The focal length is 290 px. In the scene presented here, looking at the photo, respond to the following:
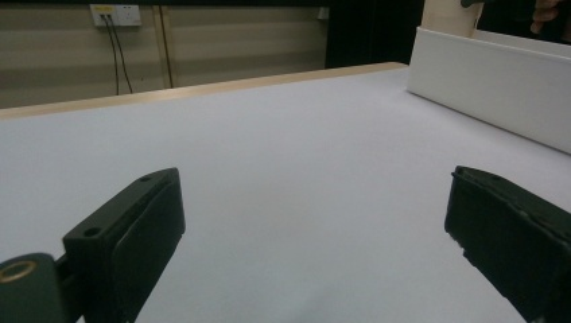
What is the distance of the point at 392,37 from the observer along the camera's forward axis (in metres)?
1.308

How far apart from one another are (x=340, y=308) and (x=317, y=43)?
1849 millimetres

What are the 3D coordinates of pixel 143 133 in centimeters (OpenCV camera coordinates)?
(-14.7, -2.9, 30.1)

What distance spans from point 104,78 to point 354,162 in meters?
1.325

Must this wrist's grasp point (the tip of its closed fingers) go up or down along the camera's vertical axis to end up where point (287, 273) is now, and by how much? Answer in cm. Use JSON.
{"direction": "down", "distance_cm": 6.0}

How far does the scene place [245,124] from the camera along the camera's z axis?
0.336 m

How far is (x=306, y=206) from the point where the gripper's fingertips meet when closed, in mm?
118

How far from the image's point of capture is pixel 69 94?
1.200 meters

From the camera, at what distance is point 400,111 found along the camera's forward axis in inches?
15.77

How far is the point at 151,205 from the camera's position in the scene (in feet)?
0.252

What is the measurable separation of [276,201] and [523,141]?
317mm

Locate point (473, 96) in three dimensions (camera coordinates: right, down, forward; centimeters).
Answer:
(24.6, -8.6, 38.1)

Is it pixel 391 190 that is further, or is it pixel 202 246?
pixel 391 190

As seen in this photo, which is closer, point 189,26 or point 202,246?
point 202,246

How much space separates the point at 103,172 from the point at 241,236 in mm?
139

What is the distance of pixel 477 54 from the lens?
0.362 m

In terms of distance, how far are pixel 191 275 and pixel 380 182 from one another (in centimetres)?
17.4

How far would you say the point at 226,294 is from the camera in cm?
16.3

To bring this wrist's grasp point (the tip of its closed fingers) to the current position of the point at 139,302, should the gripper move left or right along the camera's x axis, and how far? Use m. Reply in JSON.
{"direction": "left", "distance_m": 0.045}

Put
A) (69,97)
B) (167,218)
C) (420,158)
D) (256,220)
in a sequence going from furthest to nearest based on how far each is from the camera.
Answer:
(69,97) → (420,158) → (256,220) → (167,218)

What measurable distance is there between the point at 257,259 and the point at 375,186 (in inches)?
4.98

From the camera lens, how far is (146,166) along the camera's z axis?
257 millimetres

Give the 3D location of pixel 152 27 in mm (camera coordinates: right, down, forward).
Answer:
(-579, -585, 1264)

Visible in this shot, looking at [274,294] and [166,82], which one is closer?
[274,294]

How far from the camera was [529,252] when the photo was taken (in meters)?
0.065

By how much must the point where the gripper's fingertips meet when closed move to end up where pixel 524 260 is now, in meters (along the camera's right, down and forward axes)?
(0.046, 0.015, -0.047)

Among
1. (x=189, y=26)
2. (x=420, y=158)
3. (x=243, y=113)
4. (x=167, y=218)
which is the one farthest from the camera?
(x=189, y=26)
